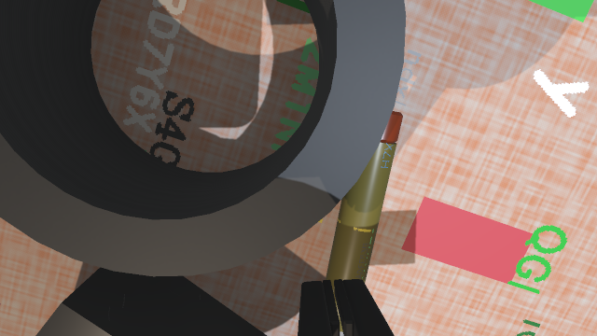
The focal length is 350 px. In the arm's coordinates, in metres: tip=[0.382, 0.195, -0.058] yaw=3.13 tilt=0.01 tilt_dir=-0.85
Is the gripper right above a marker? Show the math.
Marker: pixel (363, 212)
Spot straight below the gripper: (322, 236)
Offset right in the image ≈ 0.013 m
Offset up in the image ≈ 0.014 m
Image right, in the arm's axes = (cos(yaw), sin(yaw)) = (cos(3.13), sin(3.13)) = (-1.000, 0.012)
Image up, in the arm's axes = (-sin(yaw), cos(yaw)) = (-0.012, -1.000)
Move = offset right · image right + offset up · image up = 0.013 · (-1.000, 0.012) + 0.014 · (-0.012, -1.000) = (-0.013, -0.014) m
Goal = tip + move = (0.382, 0.195) + (-0.013, -0.014) = (0.369, 0.181) m
Distance to move = √((-0.013)² + (-0.014)²) = 0.019 m
Lined up (within 0.02 m)? 0.019 < 0.02, so yes
